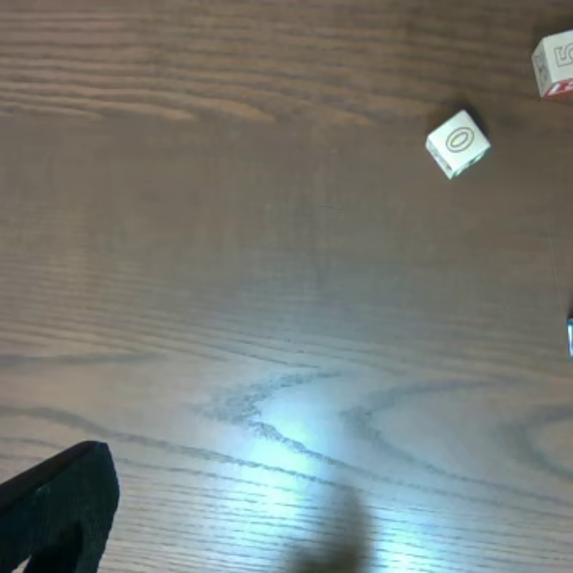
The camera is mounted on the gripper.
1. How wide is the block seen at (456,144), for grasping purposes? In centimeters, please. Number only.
3.3
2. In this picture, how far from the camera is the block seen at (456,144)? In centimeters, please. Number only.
34.0
